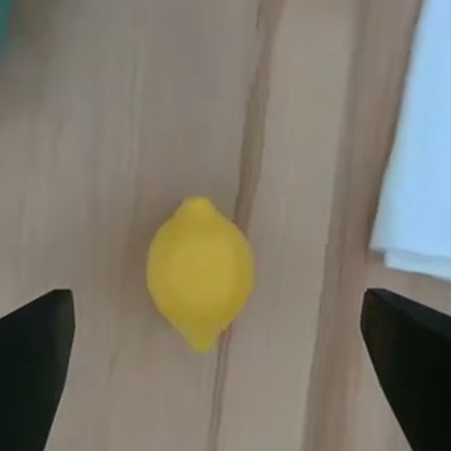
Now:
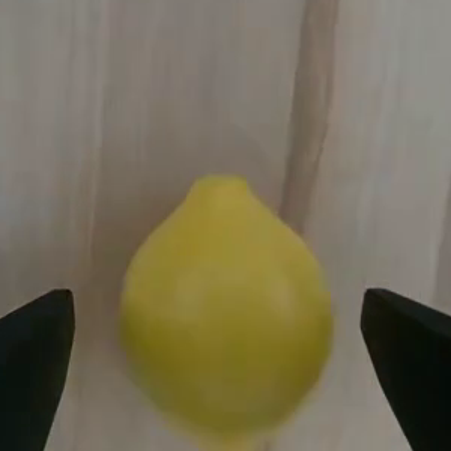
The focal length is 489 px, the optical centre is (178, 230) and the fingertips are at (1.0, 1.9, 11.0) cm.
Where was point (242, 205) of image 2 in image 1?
[208, 215]
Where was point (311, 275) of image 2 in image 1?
[247, 255]
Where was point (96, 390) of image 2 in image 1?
[129, 313]
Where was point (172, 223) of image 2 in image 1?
[169, 224]
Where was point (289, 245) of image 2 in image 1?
[235, 239]
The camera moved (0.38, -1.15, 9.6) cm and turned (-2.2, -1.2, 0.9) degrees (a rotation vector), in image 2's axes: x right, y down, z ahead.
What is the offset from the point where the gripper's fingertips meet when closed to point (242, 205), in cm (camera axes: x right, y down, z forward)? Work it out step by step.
In image 1: (208, 215)
Lens distortion: small
With the camera's turn undone = (208, 215) rotated by (2.2, 1.2, -0.9) degrees = (218, 196)
Shift in x = 218 − 242 = -24 px
Pixels from centre = 218 − 178 = 40 px
Depth = (focal length × move right − pixels from centre × move ahead) ÷ shift = (489 × 0.38 − 40 × 9.6) ÷ (-24) = (185.82 − 384) ÷ (-24) = -198.18 ÷ (-24) = 8.3 cm
Right of the camera = (x − centre x) × depth ÷ focal length = (242 − 178) × 8.3 ÷ 489 = 1.1 cm
Down from the camera = (y − centre y) × depth ÷ focal length = (205 − 230) × 8.3 ÷ 489 = -0.4 cm
Offset = (right, down, depth) − fingertips = (1.1, -0.4, 8.3) − (1.0, 1.9, 11.0) = (0.1, -2.3, -2.7) cm
Between the fingers? no
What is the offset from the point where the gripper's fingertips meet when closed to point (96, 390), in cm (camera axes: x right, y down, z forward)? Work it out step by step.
In image 1: (129, 313)
Lens distortion: small
With the camera's turn undone = (129, 313) rotated by (2.2, 1.2, -0.9) degrees = (141, 294)
Shift in y = 294 − 390 = -96 px
Pixels from centre = 294 − 230 = 64 px
Depth = (focal length × move down − pixels from centre × move ahead) ÷ shift = (489 × (-1.15) − 64 × 9.6) ÷ (-96) = (-562.35 − 614.4) ÷ (-96) = -1176.75 ÷ (-96) = 12.3 cm
Right of the camera = (x − centre x) × depth ÷ focal length = (96 − 178) × 12.3 ÷ 489 = -2.1 cm
Down from the camera = (y − centre y) × depth ÷ focal length = (390 − 230) × 12.3 ÷ 489 = 4.0 cm
Offset = (right, down, depth) − fingertips = (-2.1, 4.0, 12.3) − (1.0, 1.9, 11.0) = (-3.1, 2.1, 1.3) cm
Between the fingers? no
